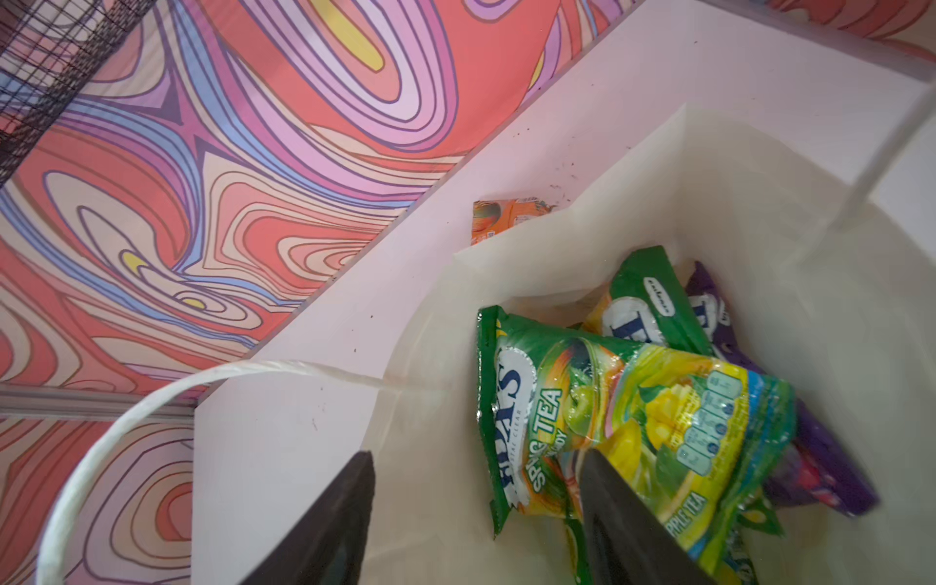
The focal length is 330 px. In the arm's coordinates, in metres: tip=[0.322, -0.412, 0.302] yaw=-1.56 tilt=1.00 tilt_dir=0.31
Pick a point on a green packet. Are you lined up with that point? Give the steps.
Green packet: at (583, 405)
Going straight down, the gripper lands at: (555, 468)
Error right in the picture ≈ 0.024 m
Error up in the picture ≈ 0.028 m
Picture right, in the arm's axes = (cos(yaw), sin(yaw)) = (cos(-1.56), sin(-1.56)) = (0.011, -1.000)
Picture up, in the arm's axes = (-sin(yaw), cos(yaw)) = (1.000, 0.011)
Move = error right · picture right + error up · picture up = 0.024 · (0.011, -1.000) + 0.028 · (1.000, 0.011) = (0.028, -0.024) m
Goal = tip + move = (0.322, -0.412) + (0.028, -0.024) = (0.350, -0.436) m
Distance to move = √(0.028² + (-0.024)²) = 0.037 m
Lined up (within 0.02 m)? 0.037 ≥ 0.02, so no
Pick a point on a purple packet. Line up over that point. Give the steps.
Purple packet: at (830, 456)
Going straight down, the gripper lands at: (555, 468)
Error right in the picture ≈ 0.118 m
Error up in the picture ≈ 0.004 m
Picture right, in the arm's axes = (cos(yaw), sin(yaw)) = (cos(-1.56), sin(-1.56)) = (0.011, -1.000)
Picture up, in the arm's axes = (-sin(yaw), cos(yaw)) = (1.000, 0.011)
Move = error right · picture right + error up · picture up = 0.118 · (0.011, -1.000) + 0.004 · (1.000, 0.011) = (0.005, -0.118) m
Goal = tip + move = (0.322, -0.412) + (0.005, -0.118) = (0.327, -0.530) m
Distance to move = √(0.005² + (-0.118)²) = 0.118 m
Lined up before the move (within 0.02 m)? 0.118 ≥ 0.02, so no
